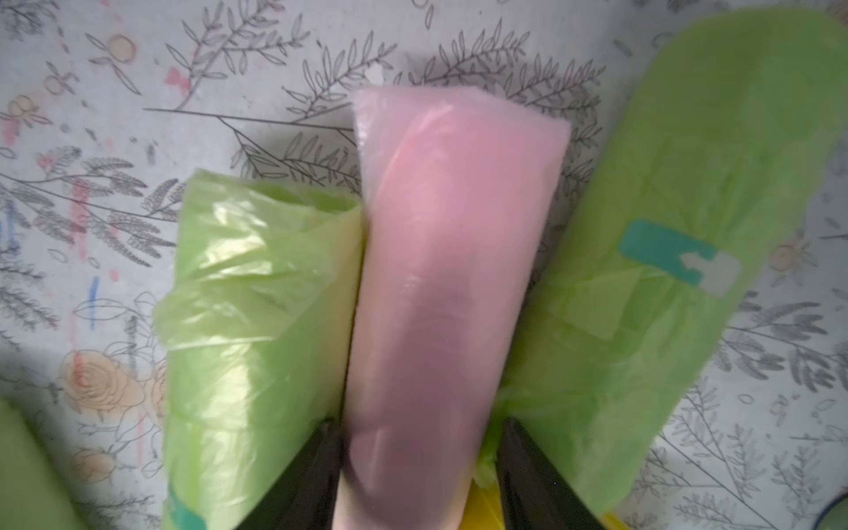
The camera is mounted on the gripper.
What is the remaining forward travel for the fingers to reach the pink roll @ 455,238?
0.7 cm
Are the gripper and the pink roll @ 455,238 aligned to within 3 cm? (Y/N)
N
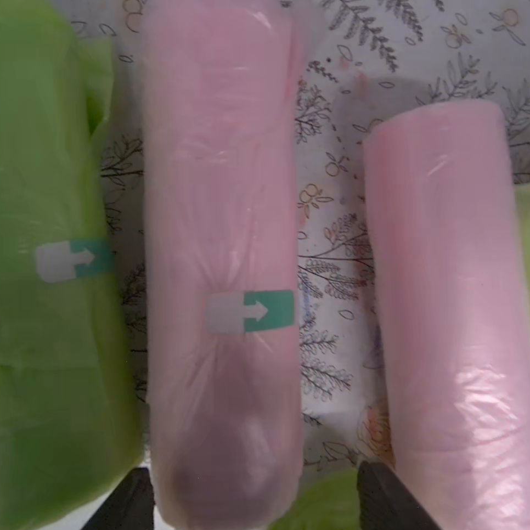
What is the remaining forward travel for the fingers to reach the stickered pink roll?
3.1 cm
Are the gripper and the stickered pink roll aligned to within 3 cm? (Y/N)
N
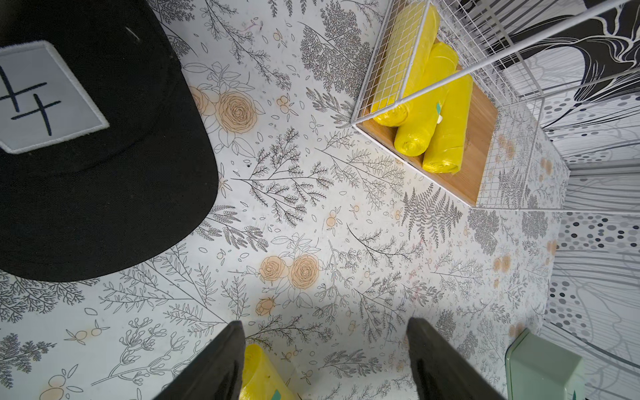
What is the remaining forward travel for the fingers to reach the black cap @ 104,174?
9.0 cm
